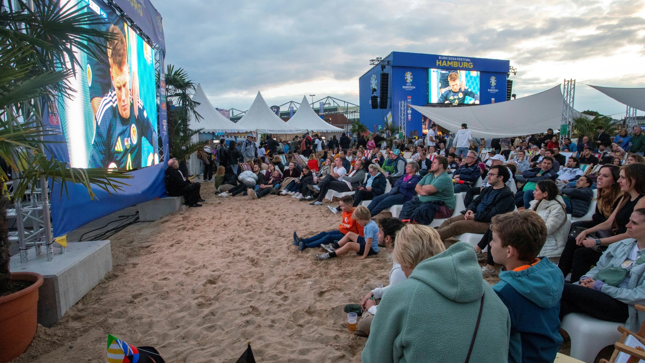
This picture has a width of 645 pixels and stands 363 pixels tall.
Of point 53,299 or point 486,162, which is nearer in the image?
point 53,299

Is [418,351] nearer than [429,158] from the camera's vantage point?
Yes

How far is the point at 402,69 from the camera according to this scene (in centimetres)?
2473

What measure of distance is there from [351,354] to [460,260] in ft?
5.63

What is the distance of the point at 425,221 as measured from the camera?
5087mm

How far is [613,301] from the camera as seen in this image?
7.38ft

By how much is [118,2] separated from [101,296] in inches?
199

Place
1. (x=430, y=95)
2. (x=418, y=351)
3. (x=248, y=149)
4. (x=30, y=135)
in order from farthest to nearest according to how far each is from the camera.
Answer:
(x=430, y=95) > (x=248, y=149) > (x=30, y=135) > (x=418, y=351)

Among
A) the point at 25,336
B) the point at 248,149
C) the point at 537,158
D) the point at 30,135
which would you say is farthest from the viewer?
the point at 248,149

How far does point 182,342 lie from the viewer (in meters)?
2.86

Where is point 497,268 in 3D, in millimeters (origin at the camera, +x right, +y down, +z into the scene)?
(1884, 931, 3766)

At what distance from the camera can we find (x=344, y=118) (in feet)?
145

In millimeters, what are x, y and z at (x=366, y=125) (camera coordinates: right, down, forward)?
(3772, -4745, 30129)

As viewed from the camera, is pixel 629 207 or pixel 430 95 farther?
pixel 430 95

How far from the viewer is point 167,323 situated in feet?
10.4

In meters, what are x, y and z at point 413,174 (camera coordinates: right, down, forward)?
(1.60, -0.12, 6.17)

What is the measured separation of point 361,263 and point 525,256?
2820 millimetres

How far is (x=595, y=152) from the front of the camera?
9385 mm

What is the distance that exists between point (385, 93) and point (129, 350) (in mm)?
24192

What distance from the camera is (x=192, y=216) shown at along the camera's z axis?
7.19 meters

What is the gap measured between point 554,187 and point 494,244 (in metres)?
2.59

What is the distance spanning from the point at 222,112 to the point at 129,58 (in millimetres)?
39519

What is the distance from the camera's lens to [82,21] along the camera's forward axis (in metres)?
2.83
